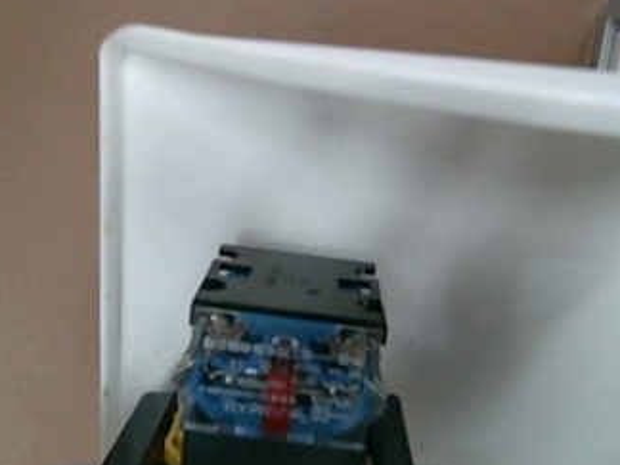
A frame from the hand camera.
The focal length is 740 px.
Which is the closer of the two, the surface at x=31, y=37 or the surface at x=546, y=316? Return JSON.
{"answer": "surface at x=546, y=316"}
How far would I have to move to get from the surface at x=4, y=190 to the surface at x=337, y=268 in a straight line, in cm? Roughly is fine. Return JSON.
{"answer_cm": 28}
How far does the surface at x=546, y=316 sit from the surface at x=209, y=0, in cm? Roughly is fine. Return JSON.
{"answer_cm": 24}
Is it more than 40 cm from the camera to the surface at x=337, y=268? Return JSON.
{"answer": false}
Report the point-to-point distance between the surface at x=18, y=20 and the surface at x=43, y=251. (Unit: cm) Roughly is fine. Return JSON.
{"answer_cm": 12}
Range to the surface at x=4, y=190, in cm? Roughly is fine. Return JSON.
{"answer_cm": 39}
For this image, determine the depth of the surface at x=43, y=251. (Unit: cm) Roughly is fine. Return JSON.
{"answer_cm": 40}
